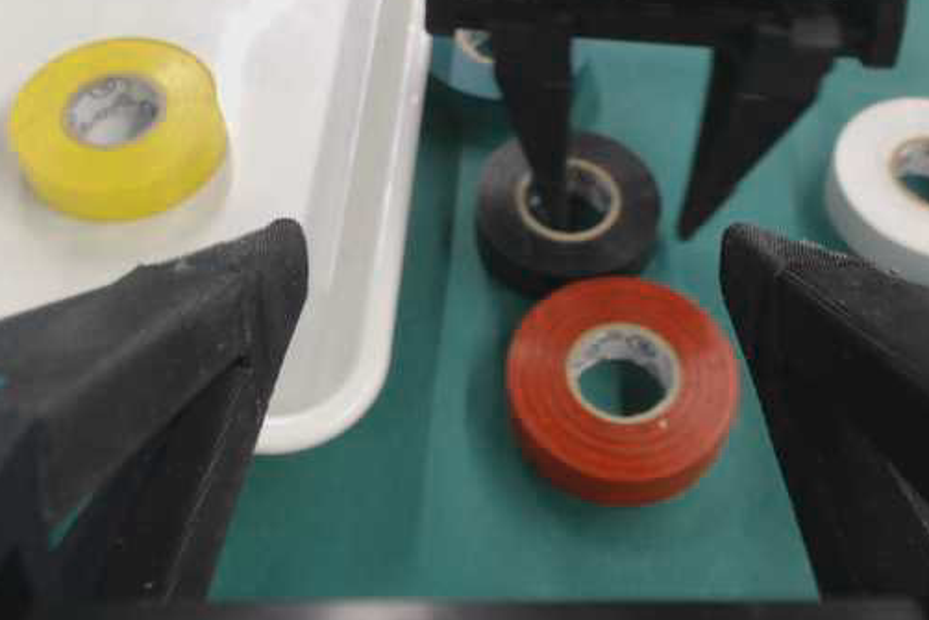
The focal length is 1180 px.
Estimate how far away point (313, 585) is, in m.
0.35
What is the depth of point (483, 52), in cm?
47.6
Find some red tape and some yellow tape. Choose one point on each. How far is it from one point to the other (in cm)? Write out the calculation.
Red tape: at (643, 459), depth ≈ 35.5 cm
Yellow tape: at (117, 128), depth ≈ 44.3 cm
Gap in the image plane ≈ 21.5 cm
Depth gap = 44.3 - 35.5 = 8.8 cm
Straight-line distance = √(gap in the image plane² + depth gap²) = √(21.5² + 8.8²) = 23.2 cm
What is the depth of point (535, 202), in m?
0.42
